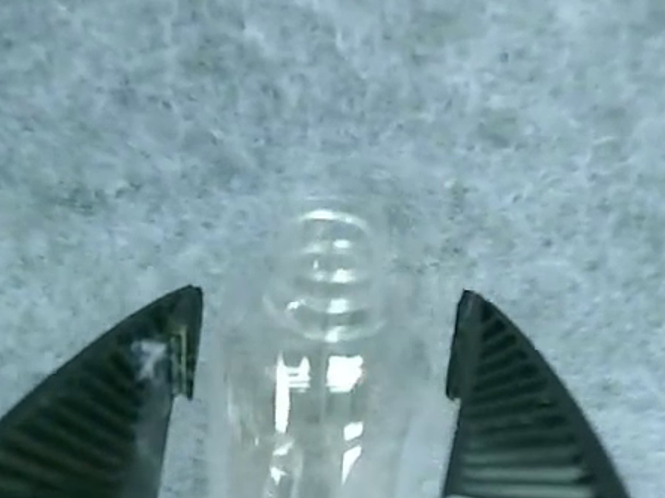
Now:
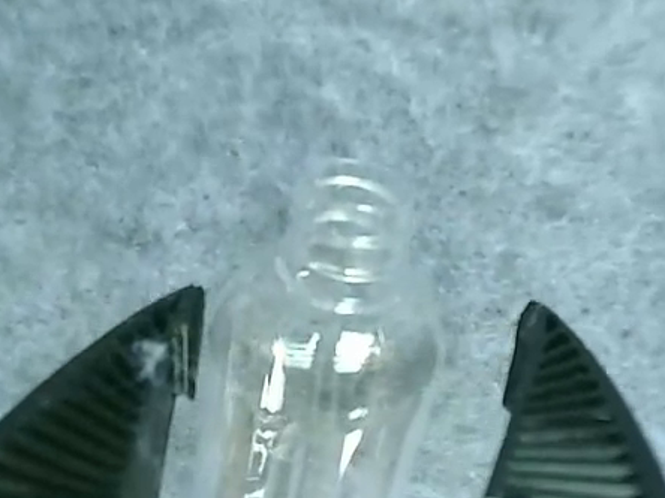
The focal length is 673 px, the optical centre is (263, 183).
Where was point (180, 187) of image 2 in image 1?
[117, 146]
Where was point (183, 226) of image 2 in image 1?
[124, 184]
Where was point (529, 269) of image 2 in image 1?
[482, 203]
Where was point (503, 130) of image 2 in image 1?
[435, 57]
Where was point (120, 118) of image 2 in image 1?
[47, 78]
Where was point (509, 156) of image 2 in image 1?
[445, 84]
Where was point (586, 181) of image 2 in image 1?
[527, 103]
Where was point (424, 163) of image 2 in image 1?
[359, 98]
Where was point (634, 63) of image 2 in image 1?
out of view
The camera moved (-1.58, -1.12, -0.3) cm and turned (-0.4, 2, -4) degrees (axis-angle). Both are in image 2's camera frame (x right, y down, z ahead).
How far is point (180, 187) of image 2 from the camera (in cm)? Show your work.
In image 1: (117, 146)
Lens distortion: small
Without the rotation = (117, 146) rotated by (0.4, -2, 4) degrees = (95, 130)
Shift in x = 95 − 180 = -85 px
Pixels from centre = 95 − 263 = -168 px
Depth = (focal length × move right − pixels from centre × move ahead) / shift = (673 × (-1.58) − (-168) × (-0.3)) / (-85) = (-1063.34 − 50.4) / (-85) = -1113.74 / (-85) = 13.1 cm
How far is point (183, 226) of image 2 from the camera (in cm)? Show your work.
In image 1: (124, 184)
Lens distortion: small
Without the rotation = (124, 184) rotated by (0.4, -2, 4) degrees = (100, 169)
Shift in x = 100 − 183 = -83 px
Pixels from centre = 100 − 263 = -163 px
Depth = (focal length × move right − pixels from centre × move ahead) / shift = (673 × (-1.58) − (-163) × (-0.3)) / (-83) = (-1063.34 − 48.9) / (-83) = -1112.24 / (-83) = 13.4 cm
